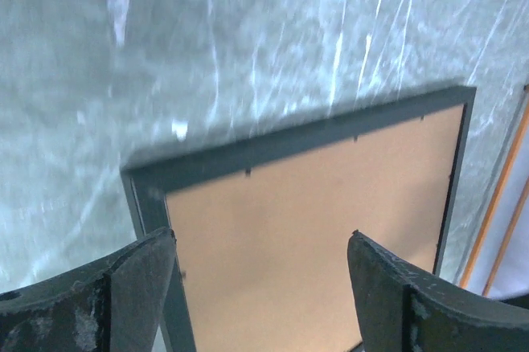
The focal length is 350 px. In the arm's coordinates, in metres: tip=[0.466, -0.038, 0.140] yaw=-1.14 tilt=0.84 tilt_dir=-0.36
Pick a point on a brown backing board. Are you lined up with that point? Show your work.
Brown backing board: at (268, 295)
Going straight down, the gripper lands at: (164, 178)
Error right in the picture ≈ 0.093 m
Error up in the picture ≈ -0.135 m
Picture right, in the arm's axes = (cos(yaw), sin(yaw)) = (cos(-1.14), sin(-1.14)) = (0.418, -0.909)
Picture up, in the arm's axes = (-sin(yaw), cos(yaw)) = (0.909, 0.418)
Move = error right × picture right + error up × picture up = 0.093 × (0.418, -0.909) + (-0.135) × (0.909, 0.418) = (-0.084, -0.141) m
Goal = tip + move = (0.466, -0.038) + (-0.084, -0.141) = (0.382, -0.179) m
Distance to move = √((-0.084)² + (-0.141)²) = 0.164 m
Lined up (within 0.02 m)? 0.164 ≥ 0.02, so no
